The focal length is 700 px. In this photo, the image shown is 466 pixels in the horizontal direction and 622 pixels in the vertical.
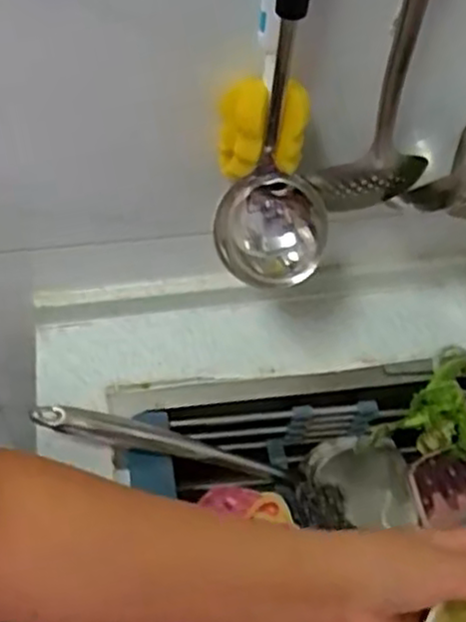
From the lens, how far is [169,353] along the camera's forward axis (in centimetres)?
67.7

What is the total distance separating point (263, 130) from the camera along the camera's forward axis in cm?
47.5

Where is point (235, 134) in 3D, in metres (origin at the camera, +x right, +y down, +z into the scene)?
(0.002, -0.123, 0.482)

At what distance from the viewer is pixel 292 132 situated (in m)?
0.48

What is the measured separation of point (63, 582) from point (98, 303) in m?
0.33

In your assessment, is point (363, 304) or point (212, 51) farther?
point (363, 304)

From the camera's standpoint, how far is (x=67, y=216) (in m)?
0.57

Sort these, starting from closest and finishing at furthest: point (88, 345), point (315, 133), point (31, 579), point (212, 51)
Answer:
point (31, 579) → point (212, 51) → point (315, 133) → point (88, 345)

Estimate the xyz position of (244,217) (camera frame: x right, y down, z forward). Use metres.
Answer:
(0.008, -0.071, 0.526)

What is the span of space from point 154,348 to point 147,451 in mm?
102

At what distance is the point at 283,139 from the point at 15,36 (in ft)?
0.63

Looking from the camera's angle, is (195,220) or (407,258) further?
(407,258)

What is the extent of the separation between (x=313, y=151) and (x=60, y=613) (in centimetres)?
40.3

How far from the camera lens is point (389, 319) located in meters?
0.74

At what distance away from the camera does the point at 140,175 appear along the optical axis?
550 mm

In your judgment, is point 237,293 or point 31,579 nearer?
point 31,579

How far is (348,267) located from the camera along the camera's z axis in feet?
2.32

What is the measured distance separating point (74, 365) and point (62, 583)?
0.30m

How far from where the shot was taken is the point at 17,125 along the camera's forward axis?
0.49 meters

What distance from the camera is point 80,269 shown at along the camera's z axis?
0.63 metres

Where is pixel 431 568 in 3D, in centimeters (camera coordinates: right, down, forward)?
(10.0, 13.0, 39.9)

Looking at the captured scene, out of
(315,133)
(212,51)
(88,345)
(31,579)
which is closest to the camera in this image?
(31,579)

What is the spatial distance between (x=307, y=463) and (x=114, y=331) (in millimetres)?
221
